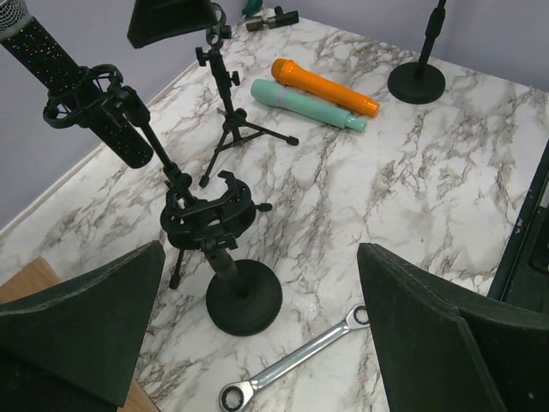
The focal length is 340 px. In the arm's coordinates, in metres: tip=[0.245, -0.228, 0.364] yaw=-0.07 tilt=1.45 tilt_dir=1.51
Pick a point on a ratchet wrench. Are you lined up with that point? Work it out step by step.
Ratchet wrench: pixel (235, 396)
Going straight down, the gripper lands at: (296, 365)
Offset right in the picture ≈ -0.078 m
Offset up in the picture ≈ -0.036 m
Picture right, in the arm's axes = (cos(yaw), sin(yaw)) = (cos(-0.07), sin(-0.07)) = (0.998, -0.070)
Picture up, in the arm's axes = (-sin(yaw), cos(yaw)) = (0.070, 0.998)
Move = offset right · picture right + offset up · picture up = -0.078 · (0.998, -0.070) + (-0.036) · (0.070, 0.998) = (-0.080, -0.030) m
Goal = tip + move = (0.245, -0.228) + (-0.080, -0.030) = (0.165, -0.258) m
Distance to move = √((-0.080)² + (-0.030)²) = 0.085 m
Lined up (within 0.02 m)? 0.085 ≥ 0.02, so no
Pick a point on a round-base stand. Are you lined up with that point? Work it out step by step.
Round-base stand: pixel (241, 317)
Going straight down, the gripper lands at: (296, 365)
Offset right in the picture ≈ -0.072 m
Offset up in the picture ≈ 0.061 m
Picture right, in the arm's axes = (cos(yaw), sin(yaw)) = (cos(-0.07), sin(-0.07)) = (0.998, -0.070)
Picture up, in the arm's axes = (-sin(yaw), cos(yaw)) = (0.070, 0.998)
Move = offset right · picture right + offset up · picture up = -0.072 · (0.998, -0.070) + 0.061 · (0.070, 0.998) = (-0.068, 0.066) m
Goal = tip + move = (0.245, -0.228) + (-0.068, 0.066) = (0.177, -0.162) m
Distance to move = √((-0.068)² + 0.066²) = 0.095 m
Lined up (within 0.02 m)? 0.095 ≥ 0.02, so no
